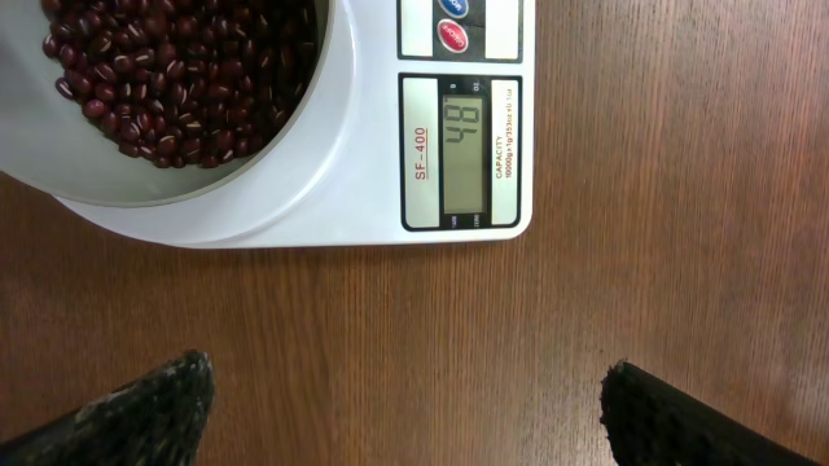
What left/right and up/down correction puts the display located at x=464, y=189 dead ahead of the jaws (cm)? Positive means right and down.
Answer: 2.3, -0.6
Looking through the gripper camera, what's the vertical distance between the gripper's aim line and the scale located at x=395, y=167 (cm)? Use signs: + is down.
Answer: -1.7
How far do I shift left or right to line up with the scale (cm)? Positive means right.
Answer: -0.8
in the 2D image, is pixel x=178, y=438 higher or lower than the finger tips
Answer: lower
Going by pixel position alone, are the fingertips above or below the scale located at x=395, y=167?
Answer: below
